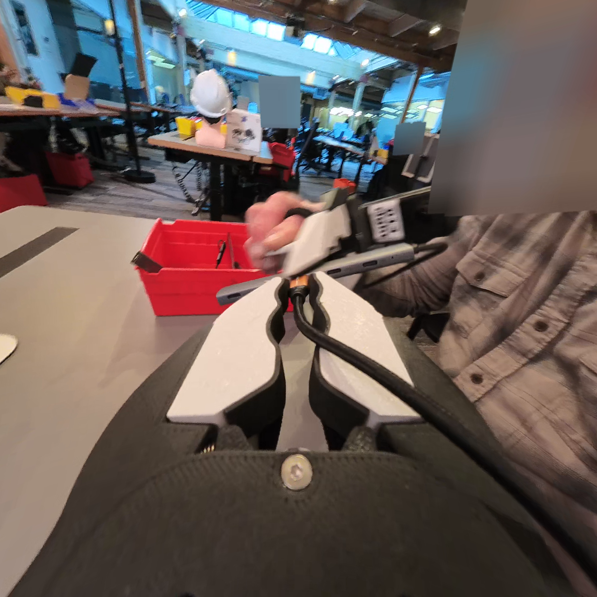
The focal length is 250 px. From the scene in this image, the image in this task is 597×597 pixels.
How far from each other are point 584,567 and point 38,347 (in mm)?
527

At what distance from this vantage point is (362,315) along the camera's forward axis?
0.318 ft

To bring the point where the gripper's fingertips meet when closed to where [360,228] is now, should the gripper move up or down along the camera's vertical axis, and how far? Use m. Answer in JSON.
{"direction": "up", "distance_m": 0.055}

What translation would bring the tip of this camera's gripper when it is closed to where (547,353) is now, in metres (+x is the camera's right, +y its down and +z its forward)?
(0.258, 0.067, 0.117)

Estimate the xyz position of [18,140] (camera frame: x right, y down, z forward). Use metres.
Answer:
(-2.501, -1.412, 2.237)

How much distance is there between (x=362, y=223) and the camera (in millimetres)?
241

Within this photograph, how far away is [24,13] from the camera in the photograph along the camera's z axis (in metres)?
4.902

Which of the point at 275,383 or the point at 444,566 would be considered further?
the point at 275,383

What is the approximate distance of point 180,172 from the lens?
4.117 meters

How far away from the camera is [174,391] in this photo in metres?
0.068

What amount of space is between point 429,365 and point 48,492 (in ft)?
1.157

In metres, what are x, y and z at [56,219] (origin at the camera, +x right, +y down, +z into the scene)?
(-0.632, -0.205, 0.654)

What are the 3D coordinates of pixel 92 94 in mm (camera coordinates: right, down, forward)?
(-4045, -4002, 4911)

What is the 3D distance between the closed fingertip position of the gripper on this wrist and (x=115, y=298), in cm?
45.9

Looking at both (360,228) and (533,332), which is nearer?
(360,228)

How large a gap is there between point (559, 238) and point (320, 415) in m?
0.359

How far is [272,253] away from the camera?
0.624 feet

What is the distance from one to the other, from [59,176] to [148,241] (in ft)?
11.165

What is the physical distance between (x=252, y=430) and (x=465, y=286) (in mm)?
397

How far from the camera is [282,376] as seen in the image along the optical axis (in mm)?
76

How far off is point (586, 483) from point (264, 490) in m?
0.318

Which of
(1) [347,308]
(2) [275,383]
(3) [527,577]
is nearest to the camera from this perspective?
(3) [527,577]

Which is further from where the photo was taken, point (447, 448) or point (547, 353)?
point (547, 353)

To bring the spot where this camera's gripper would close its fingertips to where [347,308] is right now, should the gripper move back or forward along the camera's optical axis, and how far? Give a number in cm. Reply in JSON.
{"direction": "back", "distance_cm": 4.2}

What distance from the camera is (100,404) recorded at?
0.304m

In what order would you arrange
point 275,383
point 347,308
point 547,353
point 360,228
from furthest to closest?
point 547,353 > point 360,228 > point 347,308 > point 275,383

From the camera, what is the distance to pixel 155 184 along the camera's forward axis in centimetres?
333.6
